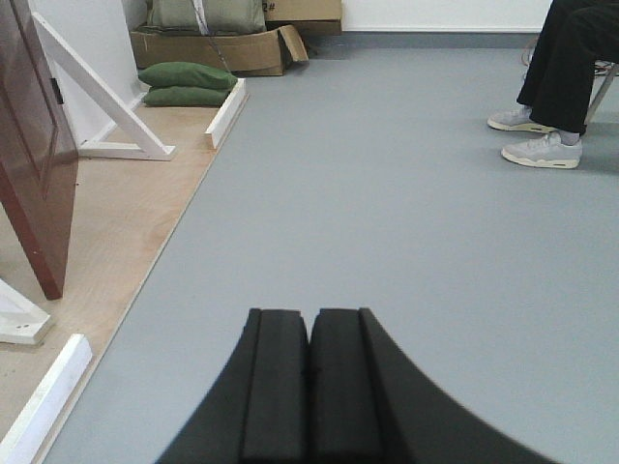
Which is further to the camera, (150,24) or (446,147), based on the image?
(150,24)

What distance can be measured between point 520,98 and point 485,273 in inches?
40.44

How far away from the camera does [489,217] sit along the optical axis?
1648mm

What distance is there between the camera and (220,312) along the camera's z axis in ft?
4.313

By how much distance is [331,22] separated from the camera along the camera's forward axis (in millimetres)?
2882

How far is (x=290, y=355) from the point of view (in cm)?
11.7

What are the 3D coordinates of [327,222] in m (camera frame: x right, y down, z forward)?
(0.067, 0.026, 1.648)

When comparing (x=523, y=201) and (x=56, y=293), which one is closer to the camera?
(x=56, y=293)

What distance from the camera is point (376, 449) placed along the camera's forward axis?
0.094 m

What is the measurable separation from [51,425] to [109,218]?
789mm

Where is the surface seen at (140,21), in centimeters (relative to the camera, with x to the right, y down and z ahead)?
(-104.8, -121.5, 301.0)

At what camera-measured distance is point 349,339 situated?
0.125 metres

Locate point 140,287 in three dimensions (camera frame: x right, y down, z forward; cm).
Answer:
(-48.7, 21.1, 139.5)

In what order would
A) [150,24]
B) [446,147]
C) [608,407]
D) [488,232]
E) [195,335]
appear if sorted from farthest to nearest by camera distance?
1. [150,24]
2. [446,147]
3. [488,232]
4. [195,335]
5. [608,407]

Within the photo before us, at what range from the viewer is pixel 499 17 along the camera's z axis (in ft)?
9.960

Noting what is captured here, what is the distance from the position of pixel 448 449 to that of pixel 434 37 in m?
3.388

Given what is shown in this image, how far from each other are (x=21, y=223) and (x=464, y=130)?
180.1 cm

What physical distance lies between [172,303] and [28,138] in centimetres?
62.8

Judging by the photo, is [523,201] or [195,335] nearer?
[195,335]

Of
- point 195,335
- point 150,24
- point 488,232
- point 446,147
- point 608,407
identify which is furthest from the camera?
point 150,24

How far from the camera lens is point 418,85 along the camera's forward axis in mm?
2656

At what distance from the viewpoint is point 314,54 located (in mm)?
3156

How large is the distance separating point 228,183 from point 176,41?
1331 mm
